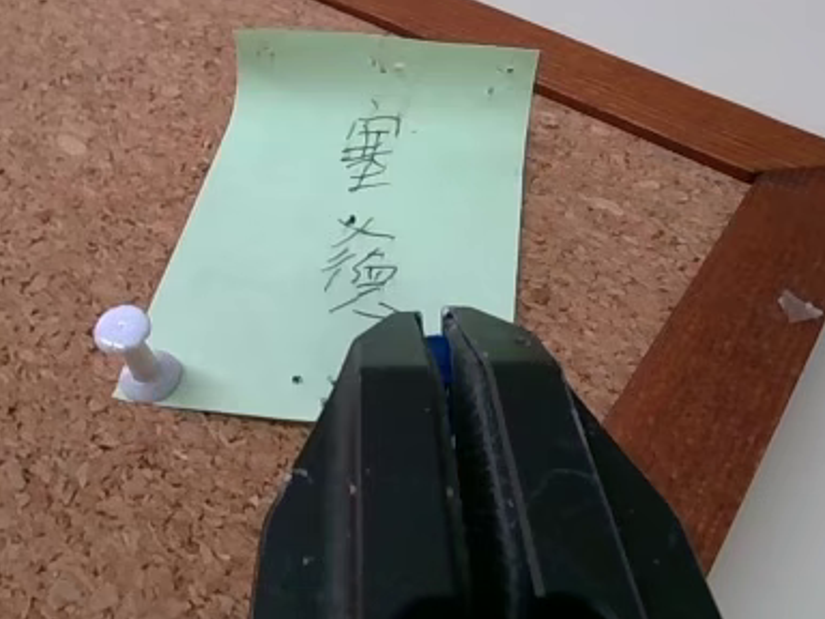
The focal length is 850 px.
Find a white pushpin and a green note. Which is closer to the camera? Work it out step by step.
White pushpin: at (151, 375), depth ≈ 10.8 cm
Green note: at (362, 192), depth ≈ 13.8 cm
Compare the depths: 10.8 < 13.8
Answer: white pushpin
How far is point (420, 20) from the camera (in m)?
0.17
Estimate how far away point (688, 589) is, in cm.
6.0
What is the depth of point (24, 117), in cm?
14.8
